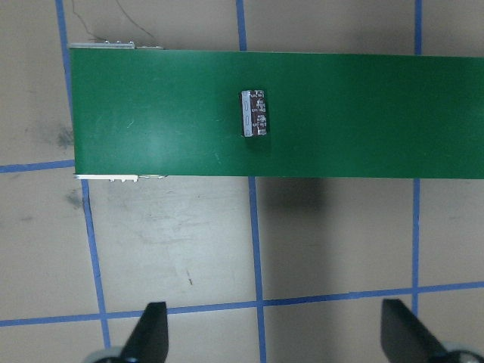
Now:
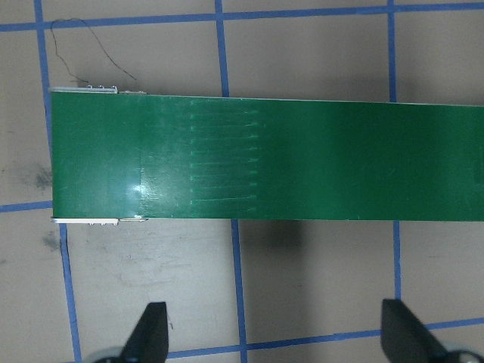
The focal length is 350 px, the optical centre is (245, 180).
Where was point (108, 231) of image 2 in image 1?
[128, 189]
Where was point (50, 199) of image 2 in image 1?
[72, 158]
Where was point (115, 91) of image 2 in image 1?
[132, 47]
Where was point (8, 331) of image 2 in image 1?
[37, 284]
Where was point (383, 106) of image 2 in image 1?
[407, 58]
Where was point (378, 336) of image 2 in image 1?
[394, 296]
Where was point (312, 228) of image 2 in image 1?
[330, 188]
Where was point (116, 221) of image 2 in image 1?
[135, 177]
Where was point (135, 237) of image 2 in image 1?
[155, 196]
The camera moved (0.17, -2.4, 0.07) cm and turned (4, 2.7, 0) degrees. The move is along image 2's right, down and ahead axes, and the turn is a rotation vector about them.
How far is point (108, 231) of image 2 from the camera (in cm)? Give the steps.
In image 1: (128, 189)
Lens distortion: small
Without the rotation = (128, 189) rotated by (-4, -2.7, 0) degrees = (109, 214)
Shift in y = 214 - 231 = -17 px
Pixels from centre = 214 - 180 = 34 px
Depth = (focal length × move down - pixels from centre × move ahead) / shift = (350 × (-2.4) - 34 × 0.07) / (-17) = (-840 - 2.38) / (-17) = -842.38 / (-17) = 49.6 cm
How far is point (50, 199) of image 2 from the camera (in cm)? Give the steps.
In image 1: (72, 158)
Lens distortion: small
Without the rotation = (72, 158) rotated by (-4, -2.7, 0) degrees = (51, 182)
Shift in y = 182 - 199 = -17 px
Pixels from centre = 182 - 180 = 2 px
Depth = (focal length × move down - pixels from centre × move ahead) / shift = (350 × (-2.4) - 2 × 0.07) / (-17) = (-840 - 0.14) / (-17) = -840.14 / (-17) = 49.4 cm
